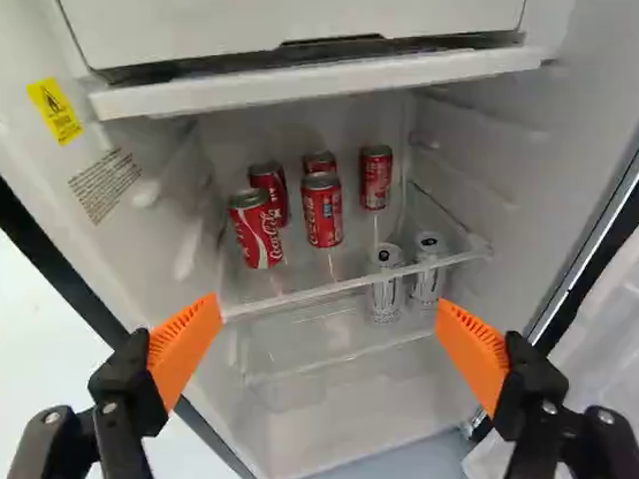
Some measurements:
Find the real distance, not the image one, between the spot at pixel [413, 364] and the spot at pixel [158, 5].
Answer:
They're about 0.69 meters apart.
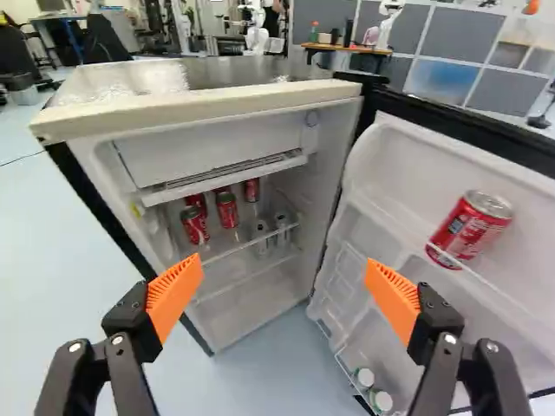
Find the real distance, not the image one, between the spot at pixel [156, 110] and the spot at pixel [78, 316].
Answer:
They're about 0.97 meters apart.
